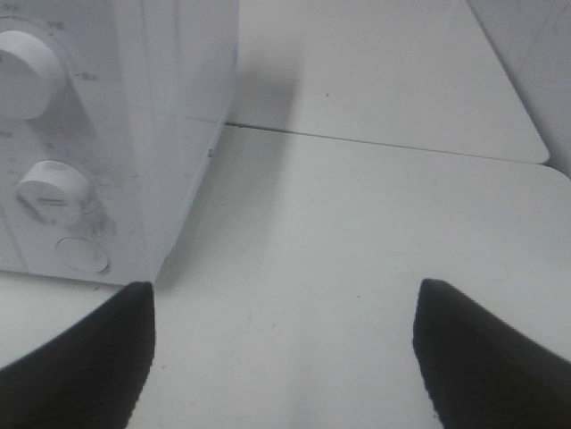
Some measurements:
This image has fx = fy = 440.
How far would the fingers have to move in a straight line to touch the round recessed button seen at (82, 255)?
roughly 23.3 centimeters

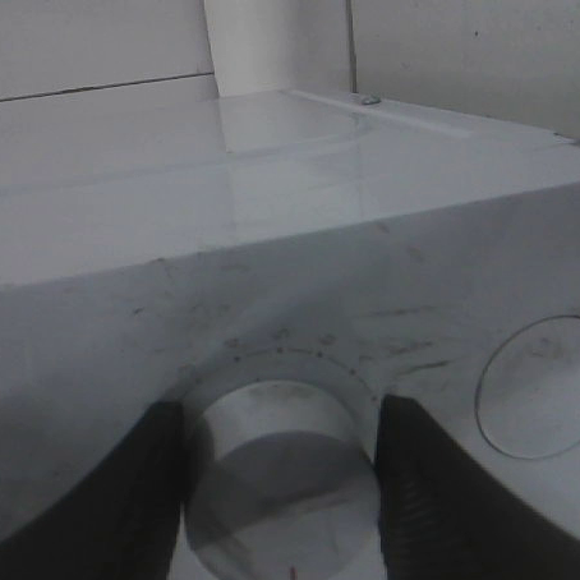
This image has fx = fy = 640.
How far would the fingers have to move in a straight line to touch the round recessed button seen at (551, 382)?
roughly 6.4 centimeters

